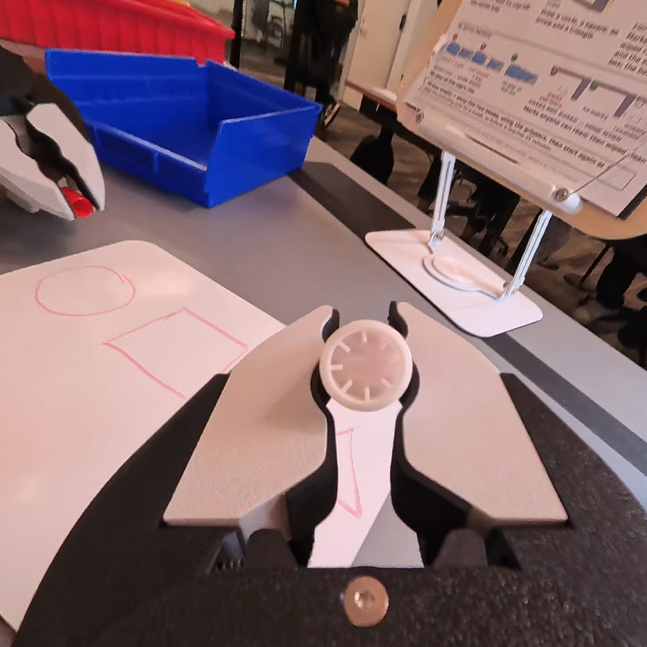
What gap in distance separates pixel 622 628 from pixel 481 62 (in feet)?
1.599

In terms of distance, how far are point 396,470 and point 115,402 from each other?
227 mm

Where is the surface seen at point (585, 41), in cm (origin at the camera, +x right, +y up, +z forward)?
(23.7, 25.1, 32.2)

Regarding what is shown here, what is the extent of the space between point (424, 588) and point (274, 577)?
20mm

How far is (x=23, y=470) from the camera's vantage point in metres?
0.210

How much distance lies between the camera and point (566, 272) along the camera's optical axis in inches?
107.39

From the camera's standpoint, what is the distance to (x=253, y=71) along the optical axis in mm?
5190

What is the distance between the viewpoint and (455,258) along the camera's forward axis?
0.520 metres

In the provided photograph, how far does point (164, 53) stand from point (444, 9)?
0.623 metres

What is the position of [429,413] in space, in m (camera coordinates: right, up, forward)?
(0.024, -0.020, 0.080)

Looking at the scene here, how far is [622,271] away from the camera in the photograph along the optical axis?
1699mm

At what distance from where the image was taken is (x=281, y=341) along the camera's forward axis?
10.9 cm

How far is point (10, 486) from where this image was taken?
0.203 metres

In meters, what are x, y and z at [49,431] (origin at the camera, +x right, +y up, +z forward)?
(-0.148, -0.061, 0.228)

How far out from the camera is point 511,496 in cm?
6.2

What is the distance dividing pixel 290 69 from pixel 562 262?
8.889ft

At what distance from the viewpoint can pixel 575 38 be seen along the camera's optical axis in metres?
0.328
